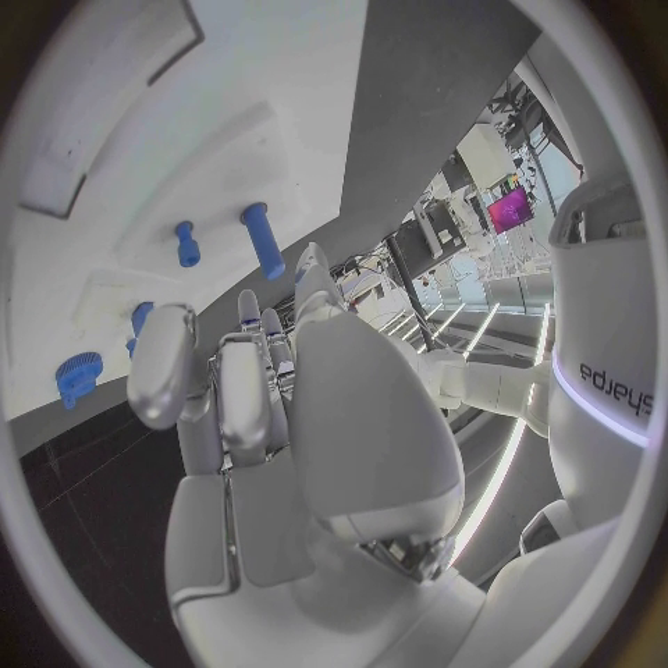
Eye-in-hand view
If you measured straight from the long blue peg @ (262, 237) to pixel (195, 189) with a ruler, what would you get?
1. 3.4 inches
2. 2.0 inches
2. 2.0 inches
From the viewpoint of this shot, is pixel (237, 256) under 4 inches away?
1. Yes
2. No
2. No
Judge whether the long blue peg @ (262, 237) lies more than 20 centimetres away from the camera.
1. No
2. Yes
1. No
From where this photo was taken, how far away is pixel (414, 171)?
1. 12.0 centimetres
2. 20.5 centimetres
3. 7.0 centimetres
2. 20.5 centimetres
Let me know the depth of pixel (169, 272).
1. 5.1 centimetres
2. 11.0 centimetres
2. 11.0 centimetres
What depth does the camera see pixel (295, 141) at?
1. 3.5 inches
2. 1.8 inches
1. 3.5 inches
